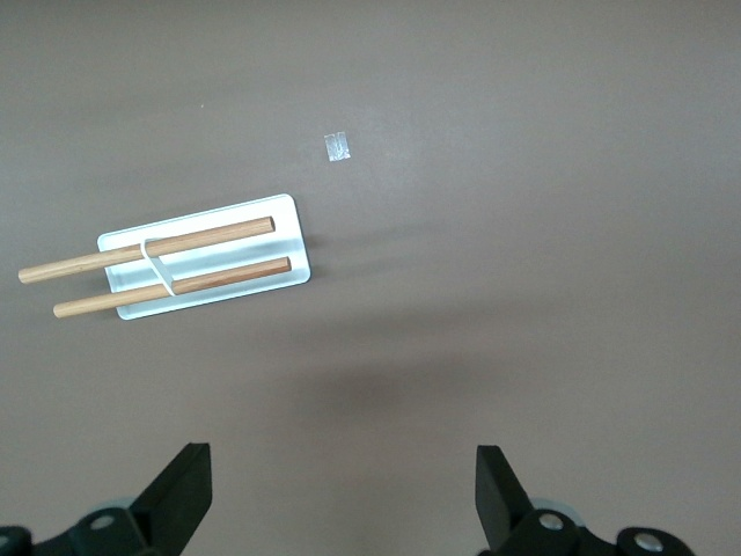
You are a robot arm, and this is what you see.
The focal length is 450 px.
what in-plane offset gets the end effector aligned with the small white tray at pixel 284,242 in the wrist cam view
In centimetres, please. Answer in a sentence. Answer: I'd say 9.7 cm to the left and 7.8 cm up.
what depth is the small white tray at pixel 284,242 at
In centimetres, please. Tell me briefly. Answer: Depth: 53.1 cm.
